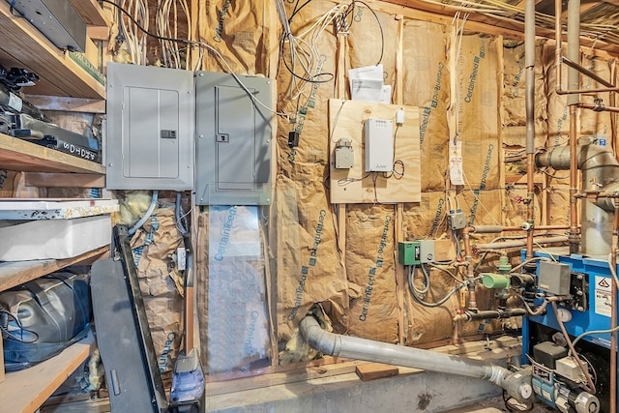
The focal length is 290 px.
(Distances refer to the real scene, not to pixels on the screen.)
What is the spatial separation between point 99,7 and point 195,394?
6.24ft

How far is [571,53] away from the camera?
167 cm

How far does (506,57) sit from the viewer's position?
237 centimetres

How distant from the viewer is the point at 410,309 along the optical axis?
2.07 m

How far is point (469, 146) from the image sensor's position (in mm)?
2225

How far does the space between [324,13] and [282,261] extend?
1636 mm

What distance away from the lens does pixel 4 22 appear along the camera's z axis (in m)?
0.82

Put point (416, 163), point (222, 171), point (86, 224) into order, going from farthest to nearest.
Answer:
point (416, 163)
point (222, 171)
point (86, 224)

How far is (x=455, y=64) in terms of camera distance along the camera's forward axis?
2.17m

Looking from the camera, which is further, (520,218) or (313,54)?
(520,218)

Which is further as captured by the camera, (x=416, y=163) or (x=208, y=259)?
(x=416, y=163)

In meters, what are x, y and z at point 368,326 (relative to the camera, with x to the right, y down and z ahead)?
(0.39, 0.81, 1.97)

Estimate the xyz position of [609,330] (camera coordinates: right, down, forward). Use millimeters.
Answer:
(1396, 575, 1363)

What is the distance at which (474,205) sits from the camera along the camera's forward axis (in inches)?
88.0

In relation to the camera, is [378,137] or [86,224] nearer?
[86,224]

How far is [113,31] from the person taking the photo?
158 centimetres

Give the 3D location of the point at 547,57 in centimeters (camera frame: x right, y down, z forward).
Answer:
(200, -125, 246)

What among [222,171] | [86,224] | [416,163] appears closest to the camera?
[86,224]

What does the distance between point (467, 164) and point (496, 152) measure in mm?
292

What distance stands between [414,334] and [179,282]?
5.23 ft

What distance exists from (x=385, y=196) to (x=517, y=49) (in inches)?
67.8

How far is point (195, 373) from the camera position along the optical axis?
4.67ft

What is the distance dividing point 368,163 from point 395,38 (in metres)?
0.93
